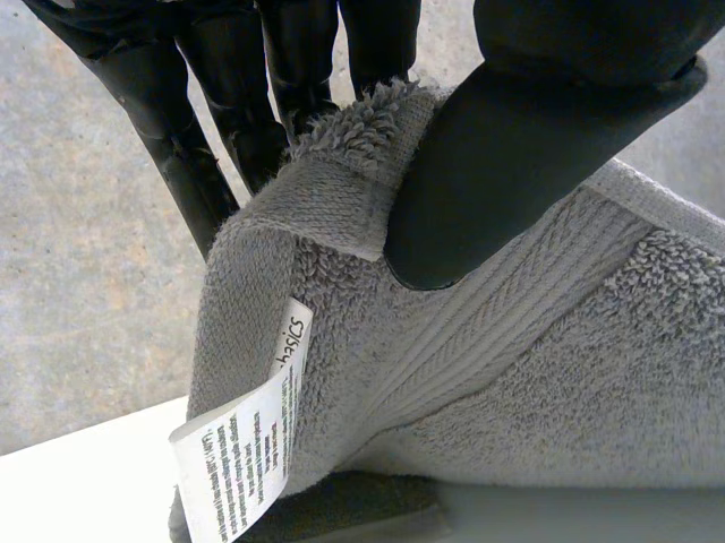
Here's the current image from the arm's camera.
Range to point (67, 459)?
a) 248 mm b) 481 mm
b
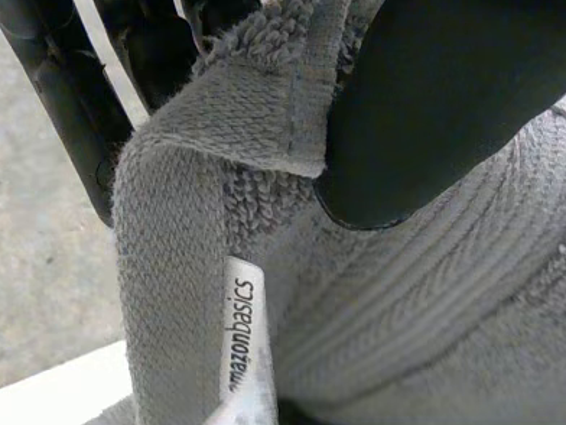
Range to point (113, 315)?
a) 1113 mm b) 2151 mm c) 576 mm d) 4154 mm
c
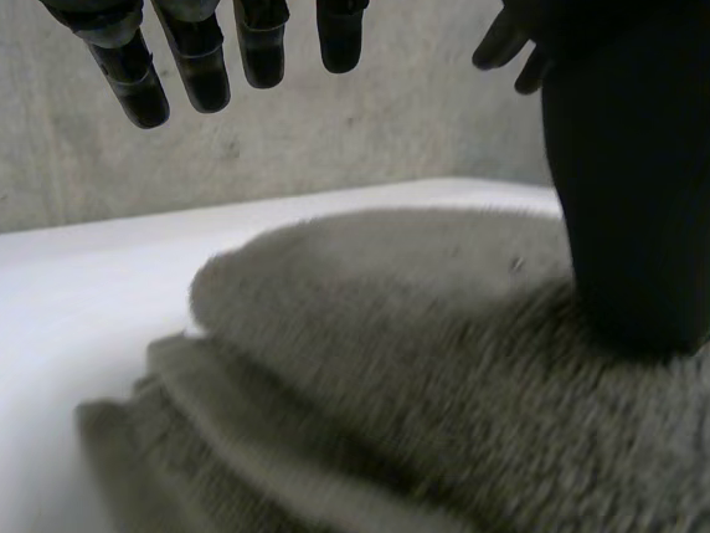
Range to point (117, 234)?
a) 189 mm b) 268 mm c) 539 mm d) 380 mm
c
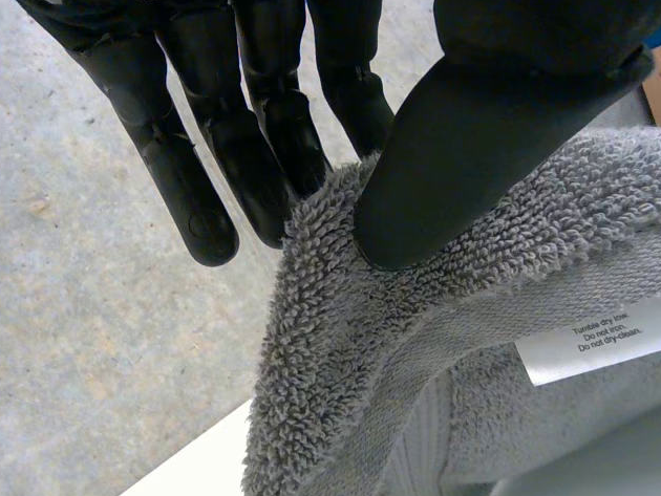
Range to point (76, 482)?
a) 1757 mm b) 3108 mm c) 561 mm d) 993 mm
c
